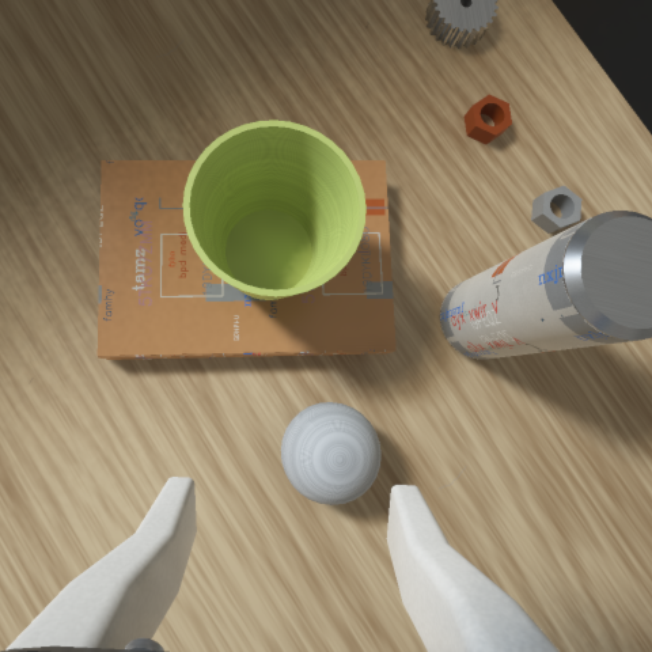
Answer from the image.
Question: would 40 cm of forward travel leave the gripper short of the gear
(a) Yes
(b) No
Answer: (b) No

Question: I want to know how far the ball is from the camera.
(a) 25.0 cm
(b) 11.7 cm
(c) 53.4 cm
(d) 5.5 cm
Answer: (a) 25.0 cm

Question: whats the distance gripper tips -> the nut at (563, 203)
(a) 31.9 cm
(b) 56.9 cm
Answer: (a) 31.9 cm

